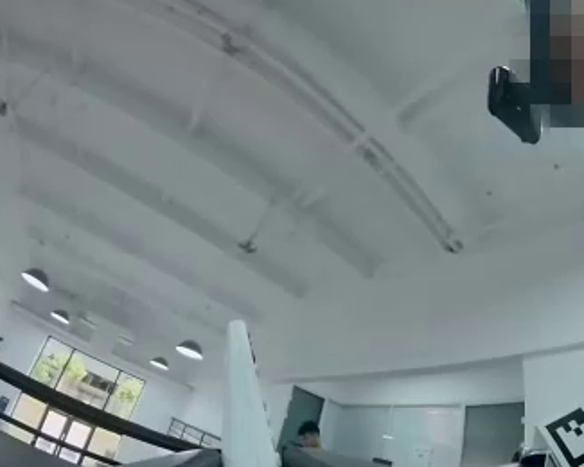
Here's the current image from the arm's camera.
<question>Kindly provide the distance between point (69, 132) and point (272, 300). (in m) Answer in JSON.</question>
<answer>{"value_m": 4.80}</answer>
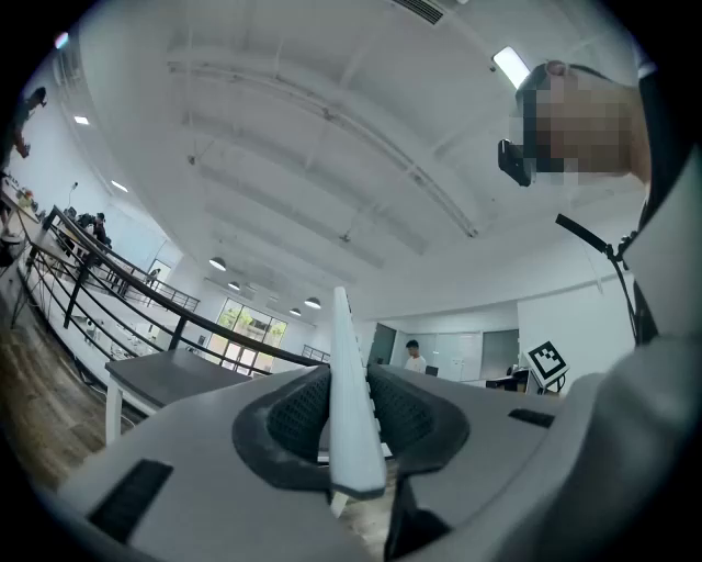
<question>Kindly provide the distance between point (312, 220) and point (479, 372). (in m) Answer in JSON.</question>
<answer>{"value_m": 5.86}</answer>
